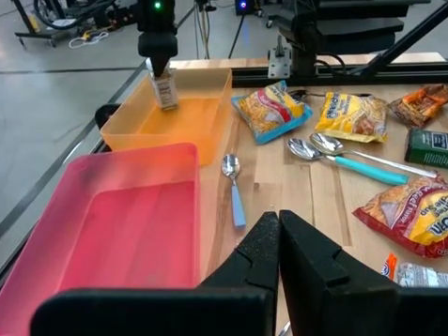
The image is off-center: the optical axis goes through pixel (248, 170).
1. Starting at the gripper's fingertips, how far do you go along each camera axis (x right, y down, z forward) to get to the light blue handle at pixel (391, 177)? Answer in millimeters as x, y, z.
(197, -7, 330)
